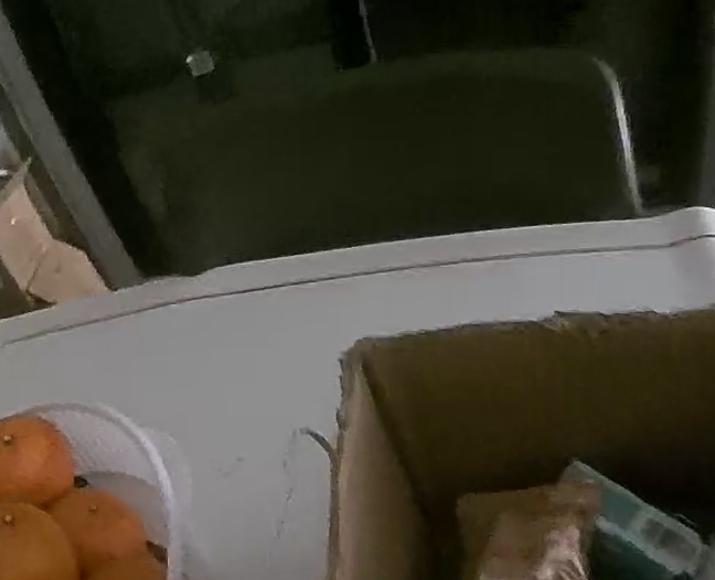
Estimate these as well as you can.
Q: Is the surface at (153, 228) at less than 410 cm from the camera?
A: yes
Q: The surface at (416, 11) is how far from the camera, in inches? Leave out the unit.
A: 53.4
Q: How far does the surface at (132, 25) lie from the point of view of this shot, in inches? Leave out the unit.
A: 53.8
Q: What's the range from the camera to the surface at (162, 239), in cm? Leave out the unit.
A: 178.1
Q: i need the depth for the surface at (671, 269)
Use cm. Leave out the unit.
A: 43.3
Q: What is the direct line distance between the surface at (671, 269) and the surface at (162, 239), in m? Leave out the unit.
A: 1.544
